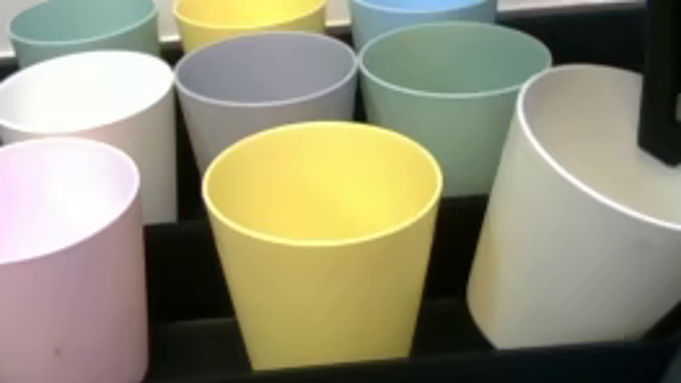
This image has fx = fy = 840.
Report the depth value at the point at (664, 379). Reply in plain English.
Close to 309 mm.
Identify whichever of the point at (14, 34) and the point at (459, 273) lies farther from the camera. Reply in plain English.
Farther: the point at (14, 34)
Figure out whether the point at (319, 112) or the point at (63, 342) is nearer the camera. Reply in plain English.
The point at (63, 342) is closer.
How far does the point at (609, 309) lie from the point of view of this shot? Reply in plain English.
The camera is 285 mm from the point at (609, 309).
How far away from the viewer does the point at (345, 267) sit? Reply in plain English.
Around 274 mm.
